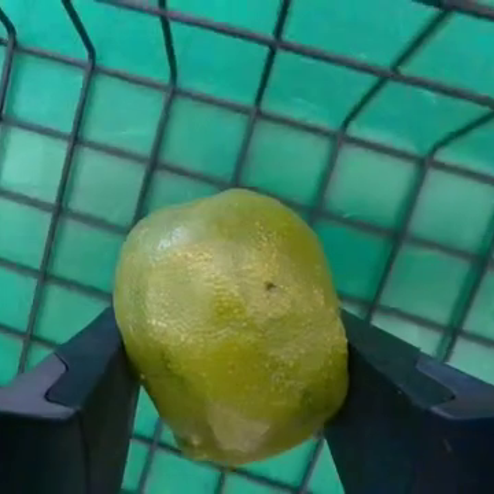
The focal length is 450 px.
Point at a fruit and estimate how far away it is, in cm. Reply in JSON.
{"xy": [227, 302], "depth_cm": 7.6}
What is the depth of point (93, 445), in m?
0.065
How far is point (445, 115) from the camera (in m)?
0.139
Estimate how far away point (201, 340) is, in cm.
7.6
